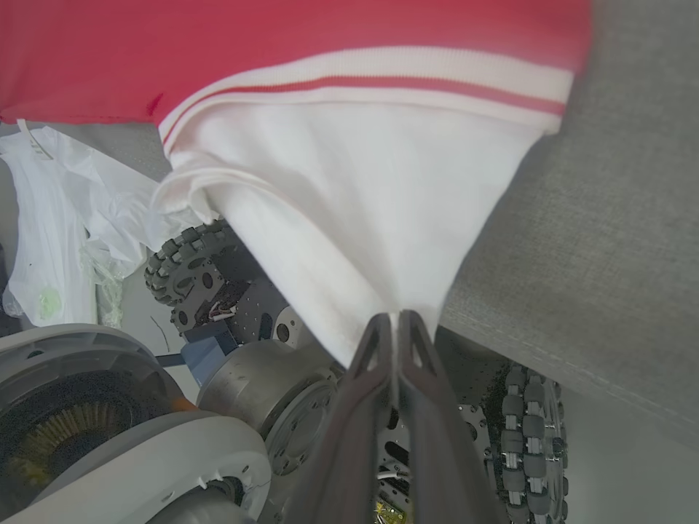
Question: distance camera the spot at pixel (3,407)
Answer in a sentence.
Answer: Seen from the camera, the spot at pixel (3,407) lies at a depth of 21.5 cm.

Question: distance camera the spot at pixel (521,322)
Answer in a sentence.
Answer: Seen from the camera, the spot at pixel (521,322) lies at a depth of 13.2 cm.

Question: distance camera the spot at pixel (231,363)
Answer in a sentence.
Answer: Seen from the camera, the spot at pixel (231,363) lies at a depth of 32.8 cm.

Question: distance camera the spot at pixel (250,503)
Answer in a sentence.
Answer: Seen from the camera, the spot at pixel (250,503) lies at a depth of 23.7 cm.

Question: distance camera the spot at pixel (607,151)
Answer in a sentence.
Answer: Seen from the camera, the spot at pixel (607,151) lies at a depth of 10.5 cm.

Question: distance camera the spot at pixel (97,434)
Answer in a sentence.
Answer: Seen from the camera, the spot at pixel (97,434) lies at a depth of 24.5 cm.

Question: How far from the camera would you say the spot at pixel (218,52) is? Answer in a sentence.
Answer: Along the camera's viewing axis, the spot at pixel (218,52) is 16.4 cm out.

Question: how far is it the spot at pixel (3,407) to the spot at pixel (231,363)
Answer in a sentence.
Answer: The distance from the spot at pixel (3,407) to the spot at pixel (231,363) is 14.7 cm.

